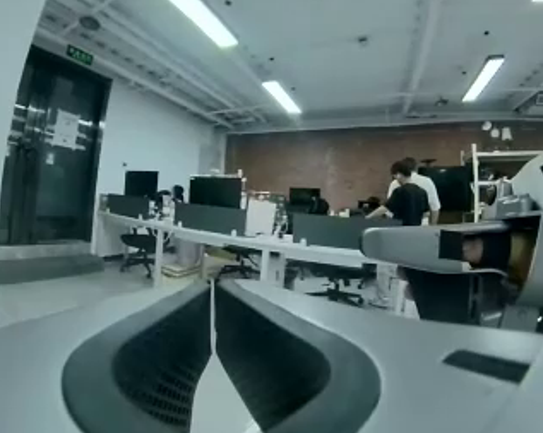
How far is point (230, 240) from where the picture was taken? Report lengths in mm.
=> Point (230, 240) appears at a camera distance of 2407 mm.
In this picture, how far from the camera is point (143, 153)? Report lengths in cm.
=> From where the picture was taken, point (143, 153) is about 382 cm away.
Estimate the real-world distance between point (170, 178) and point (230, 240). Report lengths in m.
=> Point (170, 178) and point (230, 240) are 2.73 m apart.
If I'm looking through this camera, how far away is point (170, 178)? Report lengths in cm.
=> Point (170, 178) has a depth from the camera of 452 cm.
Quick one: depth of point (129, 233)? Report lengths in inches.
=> The camera sees point (129, 233) at a depth of 147 in.
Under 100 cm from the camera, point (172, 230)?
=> nope
